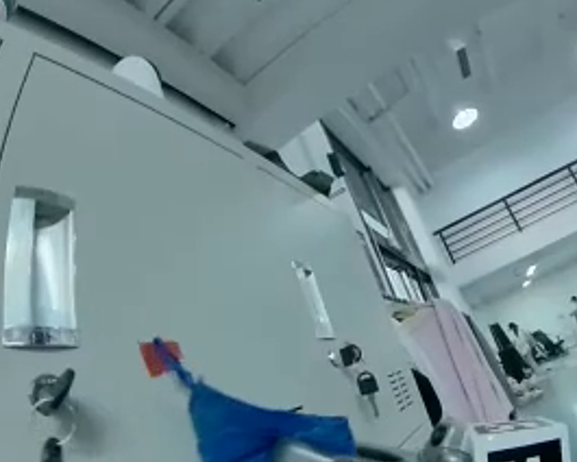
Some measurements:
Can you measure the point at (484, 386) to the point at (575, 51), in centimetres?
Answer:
547.7 cm
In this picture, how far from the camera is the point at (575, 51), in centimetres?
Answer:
363.5 cm
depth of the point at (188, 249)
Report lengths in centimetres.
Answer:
28.8 cm
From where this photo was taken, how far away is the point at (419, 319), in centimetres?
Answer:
119.9 cm
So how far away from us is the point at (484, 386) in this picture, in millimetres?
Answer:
1007 mm
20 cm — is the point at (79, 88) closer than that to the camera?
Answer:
No
